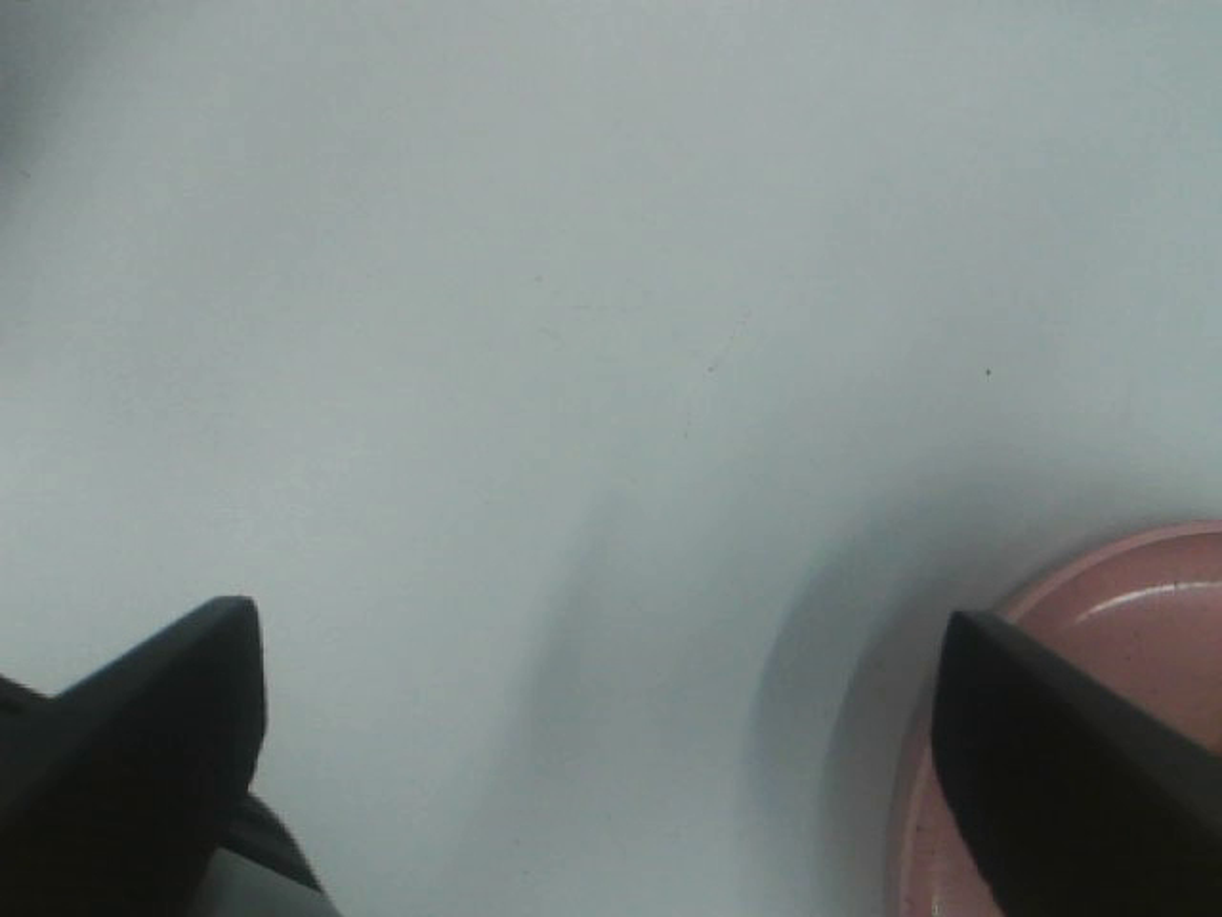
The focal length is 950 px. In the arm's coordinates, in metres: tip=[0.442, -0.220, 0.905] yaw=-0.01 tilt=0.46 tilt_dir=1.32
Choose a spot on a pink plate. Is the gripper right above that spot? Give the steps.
Pink plate: at (1129, 648)
Going straight down, the gripper lands at: (534, 574)
Gap right in the image: about 0.170 m
Gap up in the image: about -0.019 m
Image right, in the arm's axes = (cos(yaw), sin(yaw)) = (cos(-0.01), sin(-0.01)) = (1.000, -0.010)
Image up, in the arm's axes = (-sin(yaw), cos(yaw)) = (0.010, 1.000)
Move = gap right * image right + gap up * image up = 0.170 * (1.000, -0.010) + (-0.019) * (0.010, 1.000) = (0.170, -0.021) m
Goal = tip + move = (0.442, -0.220) + (0.170, -0.021) = (0.612, -0.241) m
Length of the move = sqrt(0.170^2 + (-0.021)^2) = 0.171 m
Lined up (within 0.02 m)? 0.171 >= 0.02, so no
